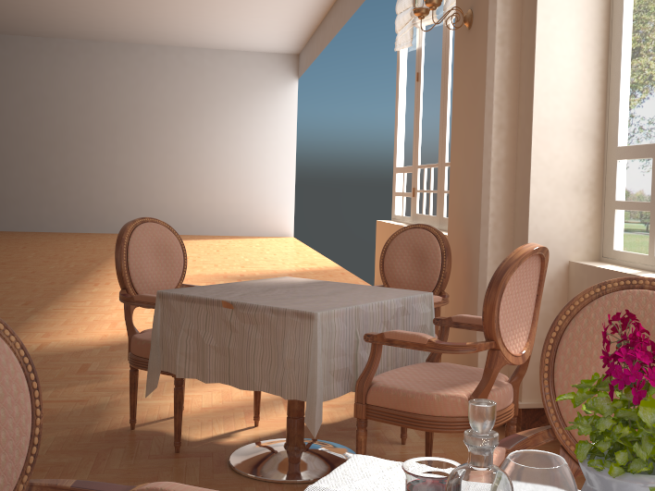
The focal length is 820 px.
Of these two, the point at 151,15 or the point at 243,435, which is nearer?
the point at 243,435

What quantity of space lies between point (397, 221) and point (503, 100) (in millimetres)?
4006

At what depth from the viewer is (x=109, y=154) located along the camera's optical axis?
17.5 metres

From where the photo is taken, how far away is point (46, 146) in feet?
56.7

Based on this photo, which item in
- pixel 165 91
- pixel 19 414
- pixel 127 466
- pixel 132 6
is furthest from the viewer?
pixel 165 91

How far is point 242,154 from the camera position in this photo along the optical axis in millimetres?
17847

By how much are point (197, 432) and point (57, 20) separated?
13325mm

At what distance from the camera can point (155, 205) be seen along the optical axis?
58.0 ft

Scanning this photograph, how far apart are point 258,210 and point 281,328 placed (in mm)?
15253

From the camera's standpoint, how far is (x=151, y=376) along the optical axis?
320 cm

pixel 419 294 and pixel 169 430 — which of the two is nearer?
pixel 419 294

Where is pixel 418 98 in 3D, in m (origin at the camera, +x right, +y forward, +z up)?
(0.78, 6.98, 1.27)

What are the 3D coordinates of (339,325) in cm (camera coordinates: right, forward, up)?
(4, 283, -28)

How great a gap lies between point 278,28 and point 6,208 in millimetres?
6904

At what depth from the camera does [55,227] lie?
57.2 feet

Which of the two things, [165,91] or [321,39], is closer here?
[321,39]

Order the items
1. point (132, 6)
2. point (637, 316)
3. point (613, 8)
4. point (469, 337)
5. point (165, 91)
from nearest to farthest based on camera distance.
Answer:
point (637, 316)
point (613, 8)
point (469, 337)
point (132, 6)
point (165, 91)

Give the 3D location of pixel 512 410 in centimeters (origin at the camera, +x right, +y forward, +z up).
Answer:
(64, 283, -57)

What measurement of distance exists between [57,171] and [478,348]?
16048mm

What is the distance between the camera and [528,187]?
3.60 m

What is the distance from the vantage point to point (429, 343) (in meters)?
2.65

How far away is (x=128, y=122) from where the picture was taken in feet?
57.3

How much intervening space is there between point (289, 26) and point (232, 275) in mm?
6381
